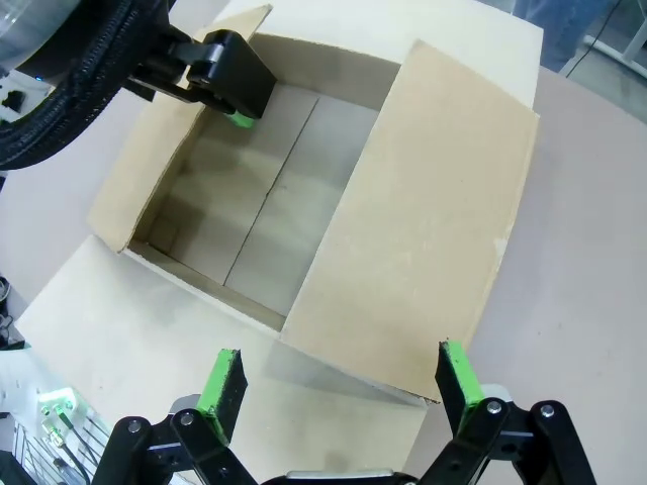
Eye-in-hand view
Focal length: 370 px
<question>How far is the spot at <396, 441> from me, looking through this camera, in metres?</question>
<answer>0.223 metres</answer>
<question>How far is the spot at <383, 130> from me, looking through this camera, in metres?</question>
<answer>0.232 metres</answer>
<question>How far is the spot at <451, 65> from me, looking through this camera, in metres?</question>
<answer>0.243 metres</answer>
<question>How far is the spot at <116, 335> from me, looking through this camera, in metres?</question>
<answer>0.255 metres</answer>
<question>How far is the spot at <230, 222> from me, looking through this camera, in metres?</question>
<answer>0.391 metres</answer>
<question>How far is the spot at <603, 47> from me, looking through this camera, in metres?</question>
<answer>1.223 metres</answer>
